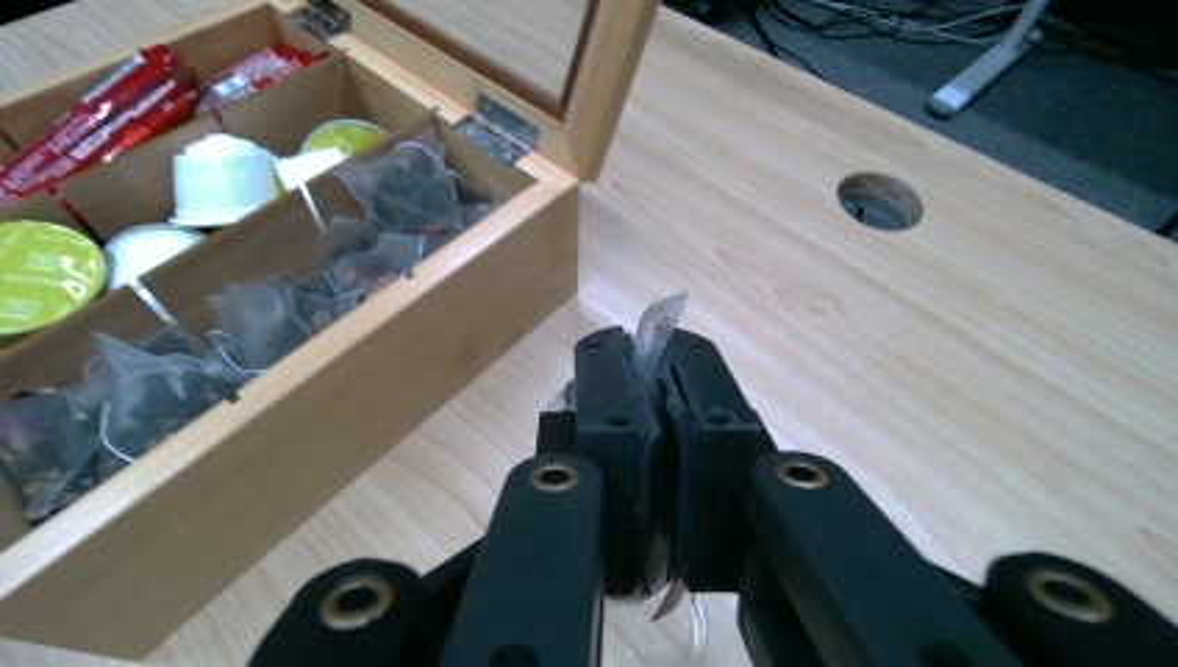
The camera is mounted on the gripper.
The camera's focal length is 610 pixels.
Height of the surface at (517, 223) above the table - 74mm
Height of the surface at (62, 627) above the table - 45mm
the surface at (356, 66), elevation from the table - 72mm
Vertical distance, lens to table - 244mm
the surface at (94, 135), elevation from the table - 65mm
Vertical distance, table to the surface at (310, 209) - 64mm
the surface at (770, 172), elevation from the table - 0mm
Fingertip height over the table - 148mm
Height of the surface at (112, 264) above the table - 59mm
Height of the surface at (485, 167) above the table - 65mm
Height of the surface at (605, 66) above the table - 113mm
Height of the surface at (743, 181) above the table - 0mm
